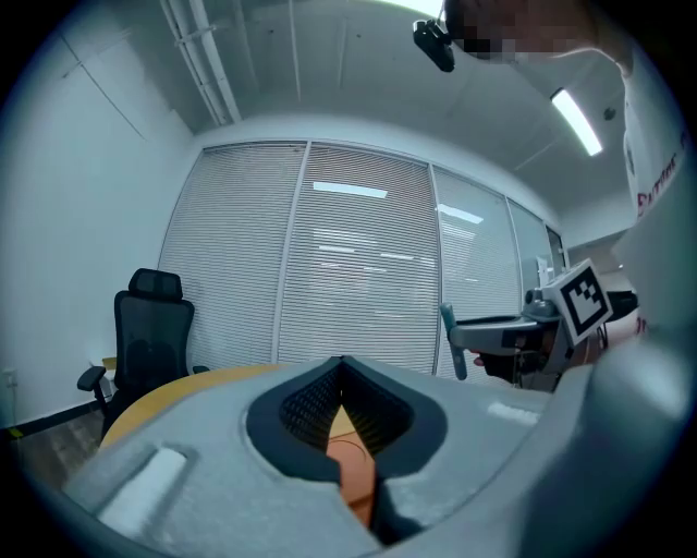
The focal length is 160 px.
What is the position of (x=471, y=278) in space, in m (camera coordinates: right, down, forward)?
(1.017, 0.009, 1.166)

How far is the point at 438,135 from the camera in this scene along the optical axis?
1380 millimetres

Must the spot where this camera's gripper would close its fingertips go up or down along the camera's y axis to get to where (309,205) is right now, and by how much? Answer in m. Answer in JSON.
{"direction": "up", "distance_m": 0.558}

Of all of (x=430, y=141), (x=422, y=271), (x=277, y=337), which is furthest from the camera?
(x=430, y=141)

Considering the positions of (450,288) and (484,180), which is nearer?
(450,288)

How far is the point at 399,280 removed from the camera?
3.556ft

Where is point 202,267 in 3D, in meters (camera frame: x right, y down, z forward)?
(-1.029, -0.070, 0.943)

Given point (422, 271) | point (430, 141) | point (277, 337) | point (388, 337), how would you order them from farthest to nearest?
point (430, 141) → point (422, 271) → point (388, 337) → point (277, 337)

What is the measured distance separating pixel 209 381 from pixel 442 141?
264.9 cm

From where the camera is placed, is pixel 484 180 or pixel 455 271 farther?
pixel 484 180

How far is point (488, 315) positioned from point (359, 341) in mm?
1153

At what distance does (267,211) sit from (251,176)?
0.401 metres

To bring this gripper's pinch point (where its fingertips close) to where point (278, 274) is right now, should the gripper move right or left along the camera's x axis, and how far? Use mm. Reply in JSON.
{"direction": "left", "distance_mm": 445}

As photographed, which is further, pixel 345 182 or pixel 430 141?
pixel 430 141

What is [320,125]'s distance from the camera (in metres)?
1.202

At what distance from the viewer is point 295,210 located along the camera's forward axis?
1062mm

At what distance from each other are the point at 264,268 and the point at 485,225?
1.946 m

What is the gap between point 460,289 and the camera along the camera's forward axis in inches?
44.77

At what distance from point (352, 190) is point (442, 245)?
811 mm

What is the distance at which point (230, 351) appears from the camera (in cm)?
89.4

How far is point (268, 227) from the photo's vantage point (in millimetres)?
1034

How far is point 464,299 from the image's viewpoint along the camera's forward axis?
3.712 feet

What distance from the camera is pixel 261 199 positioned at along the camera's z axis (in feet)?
3.468

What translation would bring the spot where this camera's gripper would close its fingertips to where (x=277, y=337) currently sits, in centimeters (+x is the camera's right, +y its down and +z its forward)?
(-43.6, 31.3, 81.8)

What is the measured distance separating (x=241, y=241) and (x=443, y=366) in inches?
67.06

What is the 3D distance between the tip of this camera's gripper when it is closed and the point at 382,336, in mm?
991

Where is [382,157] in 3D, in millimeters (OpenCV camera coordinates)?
(309, -1045, 1230)
